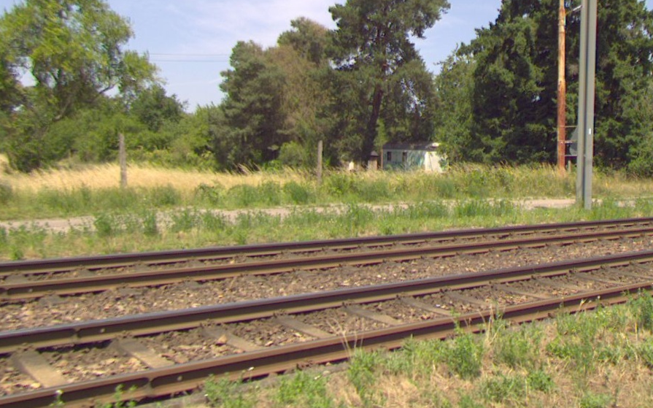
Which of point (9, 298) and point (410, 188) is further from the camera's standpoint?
point (410, 188)

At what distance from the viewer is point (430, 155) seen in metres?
50.7

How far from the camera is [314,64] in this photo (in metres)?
60.7

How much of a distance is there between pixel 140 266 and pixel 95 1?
30449 millimetres

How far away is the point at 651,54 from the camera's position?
132 ft

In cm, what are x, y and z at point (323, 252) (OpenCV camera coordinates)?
(-2, 70, 1106)

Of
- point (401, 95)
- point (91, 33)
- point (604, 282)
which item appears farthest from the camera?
point (401, 95)

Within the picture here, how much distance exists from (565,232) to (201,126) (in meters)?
61.4

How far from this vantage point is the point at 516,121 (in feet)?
137

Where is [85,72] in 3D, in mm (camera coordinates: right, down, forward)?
(-11160, -5947, 35087)

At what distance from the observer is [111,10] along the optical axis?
3648 cm

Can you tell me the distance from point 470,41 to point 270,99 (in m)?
22.8

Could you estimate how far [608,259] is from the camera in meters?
9.74

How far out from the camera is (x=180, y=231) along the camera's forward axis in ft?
38.2

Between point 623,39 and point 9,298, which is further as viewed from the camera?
point 623,39

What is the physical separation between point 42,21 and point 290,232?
28617 millimetres

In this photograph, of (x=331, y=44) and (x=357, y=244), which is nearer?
(x=357, y=244)

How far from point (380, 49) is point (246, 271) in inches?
1606

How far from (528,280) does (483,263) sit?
45.3 inches

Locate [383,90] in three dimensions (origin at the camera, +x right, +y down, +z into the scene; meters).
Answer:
(4.23, -7.98, 52.81)

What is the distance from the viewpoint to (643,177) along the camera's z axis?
113 feet

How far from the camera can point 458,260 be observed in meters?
9.97

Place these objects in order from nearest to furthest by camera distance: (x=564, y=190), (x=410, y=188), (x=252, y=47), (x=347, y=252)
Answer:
(x=347, y=252), (x=410, y=188), (x=564, y=190), (x=252, y=47)
